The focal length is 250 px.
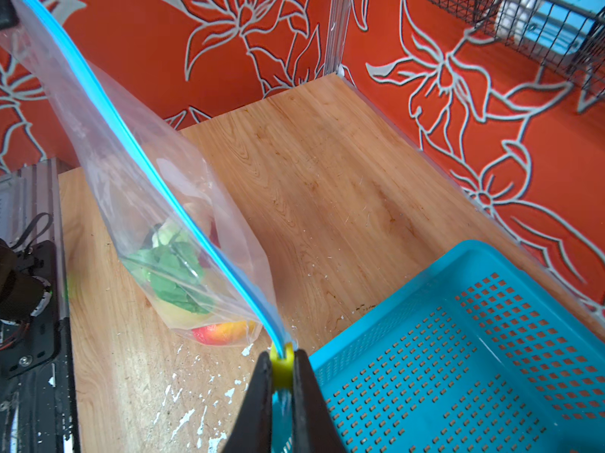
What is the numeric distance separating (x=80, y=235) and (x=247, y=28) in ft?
1.74

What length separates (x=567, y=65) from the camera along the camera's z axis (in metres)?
0.24

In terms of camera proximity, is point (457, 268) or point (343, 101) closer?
point (457, 268)

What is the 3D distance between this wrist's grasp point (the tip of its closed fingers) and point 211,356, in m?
0.32

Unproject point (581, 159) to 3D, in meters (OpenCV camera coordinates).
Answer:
(0.384, -0.088, 0.382)

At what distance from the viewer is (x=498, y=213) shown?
1.677ft

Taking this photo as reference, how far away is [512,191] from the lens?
475mm

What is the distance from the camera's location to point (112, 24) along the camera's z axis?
42.1 centimetres

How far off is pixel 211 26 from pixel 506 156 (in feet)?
2.00

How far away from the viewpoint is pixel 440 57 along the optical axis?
0.48 metres

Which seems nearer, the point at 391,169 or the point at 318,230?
the point at 318,230

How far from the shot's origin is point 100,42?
1.408 feet

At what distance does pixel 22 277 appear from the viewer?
0.34m

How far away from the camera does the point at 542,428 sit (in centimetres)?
35.2

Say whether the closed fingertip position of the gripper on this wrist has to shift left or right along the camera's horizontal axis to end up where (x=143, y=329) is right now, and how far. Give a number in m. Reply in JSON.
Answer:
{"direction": "left", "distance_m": 0.235}

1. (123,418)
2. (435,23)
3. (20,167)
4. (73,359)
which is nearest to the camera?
(123,418)

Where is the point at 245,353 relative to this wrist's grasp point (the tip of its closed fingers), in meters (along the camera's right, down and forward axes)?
(-0.076, 0.125, 0.273)

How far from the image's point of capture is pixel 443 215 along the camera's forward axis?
49.8 centimetres

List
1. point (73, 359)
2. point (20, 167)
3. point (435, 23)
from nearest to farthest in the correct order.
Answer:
point (73, 359) < point (435, 23) < point (20, 167)

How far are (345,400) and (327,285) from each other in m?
0.15

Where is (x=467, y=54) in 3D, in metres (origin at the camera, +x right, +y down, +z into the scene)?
(0.276, -0.273, 0.446)

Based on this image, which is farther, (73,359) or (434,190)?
(434,190)

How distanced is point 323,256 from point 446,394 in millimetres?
239

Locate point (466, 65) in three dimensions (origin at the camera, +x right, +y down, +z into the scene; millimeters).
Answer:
(279, -259, 452)

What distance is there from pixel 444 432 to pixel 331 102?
62.5 cm

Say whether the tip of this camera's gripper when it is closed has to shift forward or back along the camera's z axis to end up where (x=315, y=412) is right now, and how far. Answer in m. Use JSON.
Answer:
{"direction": "back", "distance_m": 0.029}

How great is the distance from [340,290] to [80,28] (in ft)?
2.01
